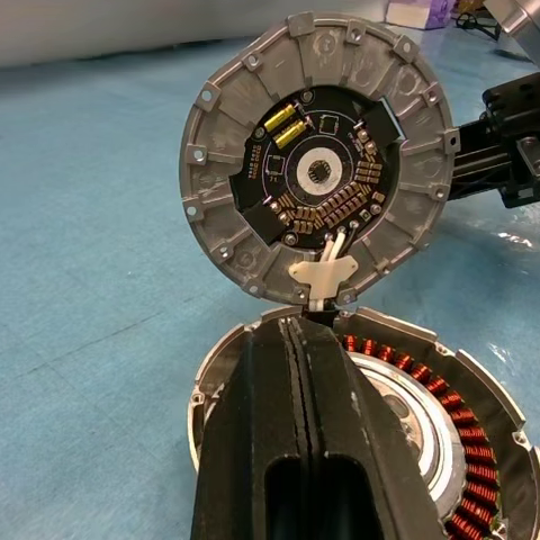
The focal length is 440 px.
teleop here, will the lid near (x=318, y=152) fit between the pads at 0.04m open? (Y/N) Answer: N
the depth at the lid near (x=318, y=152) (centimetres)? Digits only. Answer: 14.3
